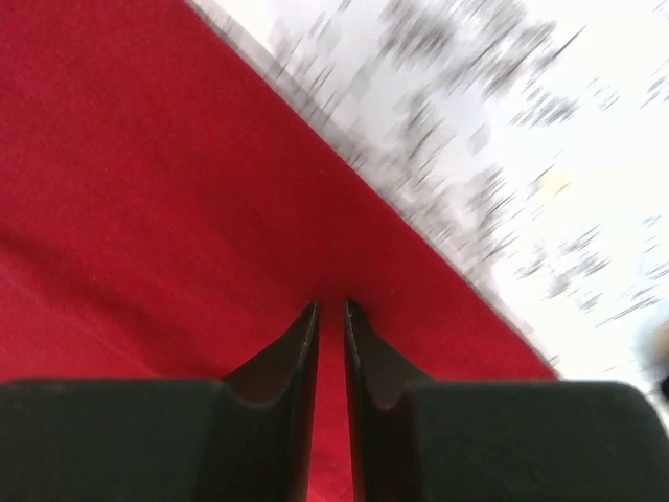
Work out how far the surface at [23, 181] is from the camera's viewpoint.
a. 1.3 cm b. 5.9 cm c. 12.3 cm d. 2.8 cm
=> c.
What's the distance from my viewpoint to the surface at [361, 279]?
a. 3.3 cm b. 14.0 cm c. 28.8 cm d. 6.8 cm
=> b.
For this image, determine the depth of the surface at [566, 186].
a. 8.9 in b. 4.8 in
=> b.
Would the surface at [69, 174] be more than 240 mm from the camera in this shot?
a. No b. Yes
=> a.
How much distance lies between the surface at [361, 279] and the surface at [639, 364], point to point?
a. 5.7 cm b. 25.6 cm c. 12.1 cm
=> c.
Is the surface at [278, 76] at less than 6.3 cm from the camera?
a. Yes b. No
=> b.
